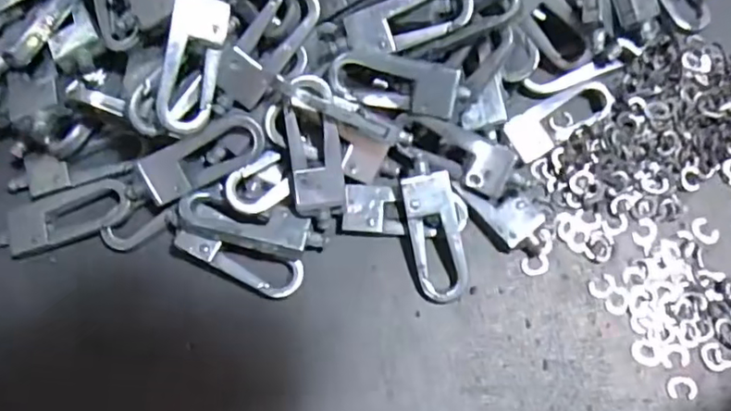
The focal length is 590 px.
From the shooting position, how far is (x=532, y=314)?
0.178 metres

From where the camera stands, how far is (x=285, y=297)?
6.96 inches

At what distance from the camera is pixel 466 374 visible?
17.3 centimetres

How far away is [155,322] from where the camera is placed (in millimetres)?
179

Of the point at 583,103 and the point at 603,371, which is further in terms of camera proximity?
the point at 583,103

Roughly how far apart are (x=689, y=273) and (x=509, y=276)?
0.177 feet

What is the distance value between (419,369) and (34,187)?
12.9 cm

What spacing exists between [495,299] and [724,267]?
2.76 inches

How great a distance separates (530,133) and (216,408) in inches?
4.97

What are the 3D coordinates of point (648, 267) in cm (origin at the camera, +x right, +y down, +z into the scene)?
(8.6, 1.9, 18.0)

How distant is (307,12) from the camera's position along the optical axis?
0.569 ft

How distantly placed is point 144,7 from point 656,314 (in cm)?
17.4

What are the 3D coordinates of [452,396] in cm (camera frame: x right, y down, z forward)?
(2.5, 5.5, 17.2)

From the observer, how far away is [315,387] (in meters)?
0.173

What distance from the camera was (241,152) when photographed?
0.582ft

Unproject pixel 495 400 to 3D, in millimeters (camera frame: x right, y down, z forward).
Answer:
(37, 56, 171)

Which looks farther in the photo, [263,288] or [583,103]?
[583,103]

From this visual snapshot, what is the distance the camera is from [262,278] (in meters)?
0.176

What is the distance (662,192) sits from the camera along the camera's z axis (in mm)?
183

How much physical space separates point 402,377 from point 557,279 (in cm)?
5.5
